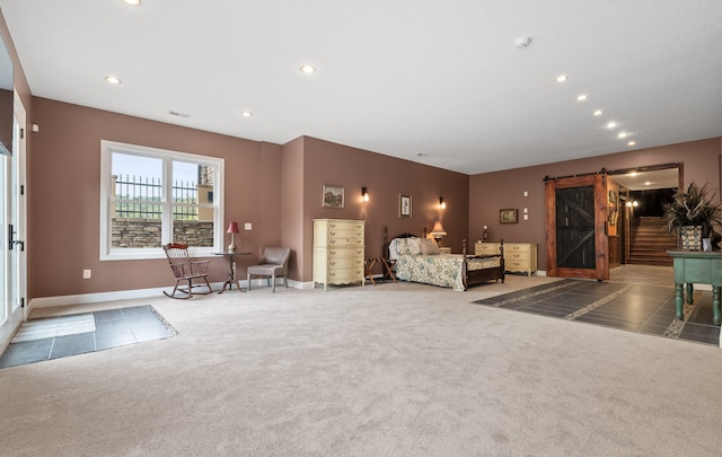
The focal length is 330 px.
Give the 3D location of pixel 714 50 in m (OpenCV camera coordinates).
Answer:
(3.47, -1.75, 3.27)

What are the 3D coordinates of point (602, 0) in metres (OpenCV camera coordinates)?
(1.90, -1.79, 2.61)

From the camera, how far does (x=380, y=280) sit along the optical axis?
7.17m

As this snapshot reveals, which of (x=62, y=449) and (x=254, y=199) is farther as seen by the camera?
(x=254, y=199)

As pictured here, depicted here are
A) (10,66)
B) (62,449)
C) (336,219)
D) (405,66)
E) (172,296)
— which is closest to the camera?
(62,449)

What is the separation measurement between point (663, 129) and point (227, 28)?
22.6ft

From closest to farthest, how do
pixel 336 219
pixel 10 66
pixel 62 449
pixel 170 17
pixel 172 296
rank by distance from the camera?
pixel 62 449 < pixel 10 66 < pixel 170 17 < pixel 172 296 < pixel 336 219

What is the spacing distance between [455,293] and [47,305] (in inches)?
235

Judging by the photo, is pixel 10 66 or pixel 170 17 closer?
pixel 10 66

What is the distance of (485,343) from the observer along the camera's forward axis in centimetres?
305

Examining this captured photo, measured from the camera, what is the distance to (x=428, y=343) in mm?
3055

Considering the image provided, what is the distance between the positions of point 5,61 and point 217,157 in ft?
12.9

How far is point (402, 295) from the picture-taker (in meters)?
5.49

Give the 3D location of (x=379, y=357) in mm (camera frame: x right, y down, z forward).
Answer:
(152, 1048, 2717)

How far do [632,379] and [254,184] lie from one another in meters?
6.07

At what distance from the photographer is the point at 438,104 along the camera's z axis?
15.6 feet

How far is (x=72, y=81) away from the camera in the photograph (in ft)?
13.5

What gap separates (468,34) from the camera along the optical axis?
309 cm

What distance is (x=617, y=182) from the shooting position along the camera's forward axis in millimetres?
10125

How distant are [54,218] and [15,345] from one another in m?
2.33

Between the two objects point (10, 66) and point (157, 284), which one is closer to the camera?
point (10, 66)

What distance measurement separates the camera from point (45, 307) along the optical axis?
4.50m

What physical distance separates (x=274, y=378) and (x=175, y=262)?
161 inches
